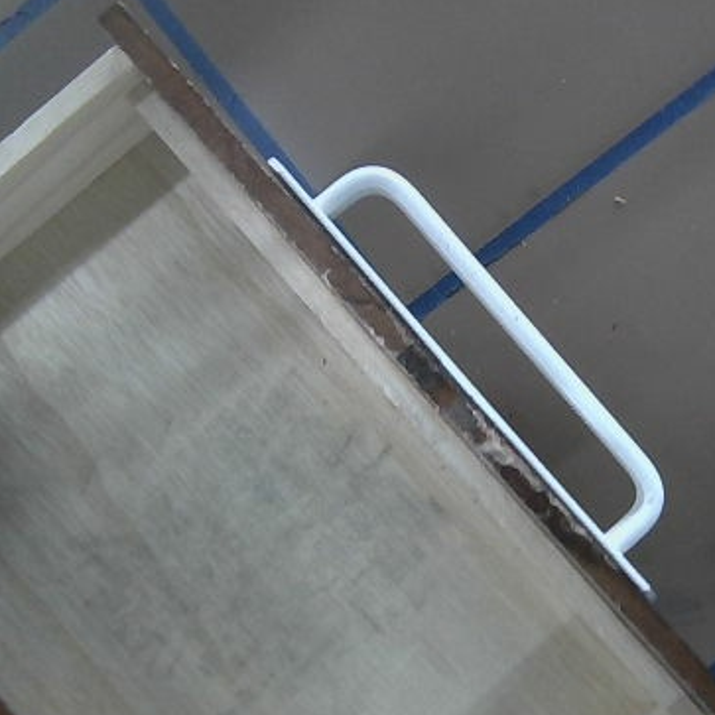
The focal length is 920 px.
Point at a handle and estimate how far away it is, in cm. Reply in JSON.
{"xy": [373, 180], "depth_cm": 31.3}
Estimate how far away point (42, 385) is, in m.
0.348
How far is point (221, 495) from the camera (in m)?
0.353
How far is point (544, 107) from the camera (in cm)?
45.2
